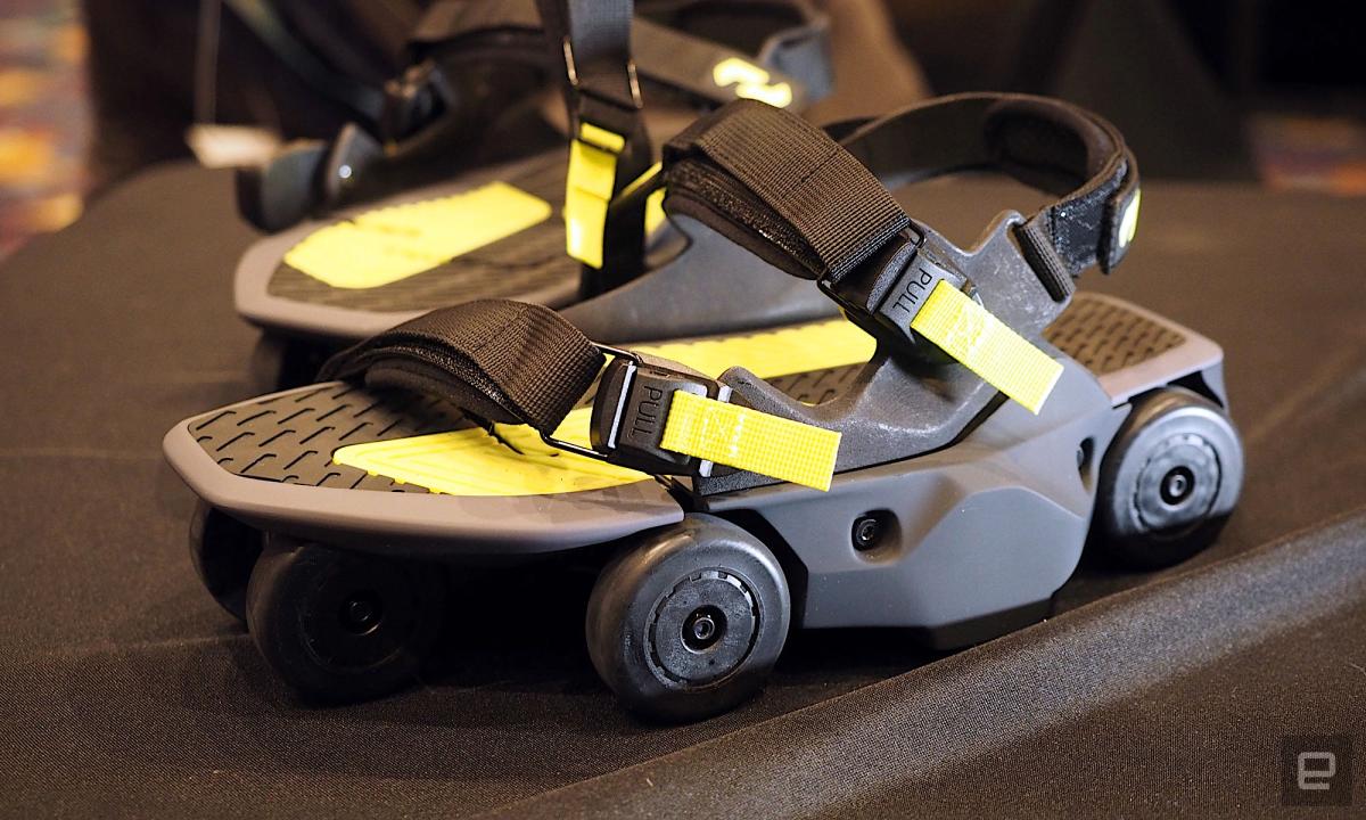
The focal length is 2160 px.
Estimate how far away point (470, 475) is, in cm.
58.6
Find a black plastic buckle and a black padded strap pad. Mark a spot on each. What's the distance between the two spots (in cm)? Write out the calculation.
Black plastic buckle: at (640, 416), depth ≈ 56.6 cm
Black padded strap pad: at (1020, 155), depth ≈ 68.8 cm
Gap across the image ≈ 14.5 cm
Depth gap = 68.8 − 56.6 = 12.2 cm
Distance = √(gap across the image² + depth gap²) = √(14.5² + 12.2²) = 18.9 cm
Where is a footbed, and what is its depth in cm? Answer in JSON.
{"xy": [531, 465], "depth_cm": 59.3}
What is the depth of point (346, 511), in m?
0.563
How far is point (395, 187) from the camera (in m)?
0.862
